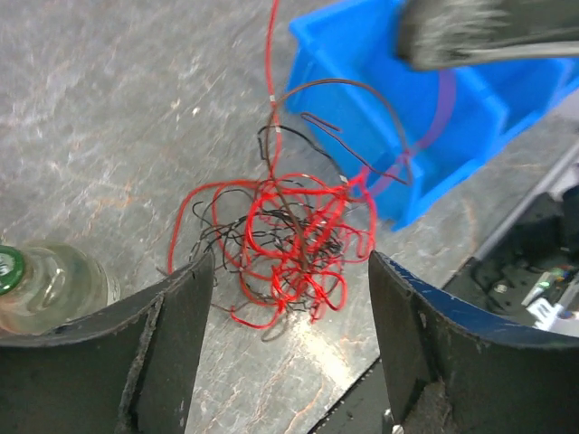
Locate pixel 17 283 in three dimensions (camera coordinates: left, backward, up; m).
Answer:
(0.144, -0.182, -0.034)

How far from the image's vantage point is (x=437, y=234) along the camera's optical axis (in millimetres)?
451

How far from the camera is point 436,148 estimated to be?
46.9 cm

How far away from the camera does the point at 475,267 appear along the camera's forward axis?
448 millimetres

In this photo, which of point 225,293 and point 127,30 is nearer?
point 225,293

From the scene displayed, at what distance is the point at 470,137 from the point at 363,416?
1.099 ft

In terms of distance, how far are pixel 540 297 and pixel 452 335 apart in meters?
0.488

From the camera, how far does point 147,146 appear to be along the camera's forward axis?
394mm

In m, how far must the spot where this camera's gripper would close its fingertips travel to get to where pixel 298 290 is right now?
0.234

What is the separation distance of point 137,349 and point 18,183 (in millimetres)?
371

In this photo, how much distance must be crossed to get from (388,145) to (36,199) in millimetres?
350

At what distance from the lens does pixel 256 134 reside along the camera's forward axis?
433mm

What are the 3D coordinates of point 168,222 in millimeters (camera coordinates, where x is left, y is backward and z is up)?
(133, -373, -5)

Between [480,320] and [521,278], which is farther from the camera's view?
[521,278]

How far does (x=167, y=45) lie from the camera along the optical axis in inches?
17.41

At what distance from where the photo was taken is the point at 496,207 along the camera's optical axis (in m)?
0.489

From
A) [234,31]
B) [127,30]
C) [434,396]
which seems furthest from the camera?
[234,31]

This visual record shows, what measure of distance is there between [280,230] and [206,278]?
268mm

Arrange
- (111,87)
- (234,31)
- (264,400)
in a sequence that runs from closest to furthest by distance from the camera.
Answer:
(264,400) → (111,87) → (234,31)

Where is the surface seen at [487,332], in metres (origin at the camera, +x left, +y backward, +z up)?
(-0.039, -0.071, -0.023)

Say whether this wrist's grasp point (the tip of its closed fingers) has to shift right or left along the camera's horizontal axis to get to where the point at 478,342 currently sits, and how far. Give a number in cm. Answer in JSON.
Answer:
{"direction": "right", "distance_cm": 3.4}

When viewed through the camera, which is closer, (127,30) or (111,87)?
(111,87)

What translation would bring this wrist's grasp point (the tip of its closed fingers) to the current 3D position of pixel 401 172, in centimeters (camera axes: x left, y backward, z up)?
(-10.5, -19.5, 6.4)

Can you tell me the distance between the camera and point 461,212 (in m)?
0.471

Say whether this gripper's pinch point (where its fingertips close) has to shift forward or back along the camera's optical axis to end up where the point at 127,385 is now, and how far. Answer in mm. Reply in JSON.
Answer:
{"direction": "back", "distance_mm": 79}

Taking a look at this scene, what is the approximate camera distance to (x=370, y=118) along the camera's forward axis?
340 mm

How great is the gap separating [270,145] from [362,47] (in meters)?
0.187
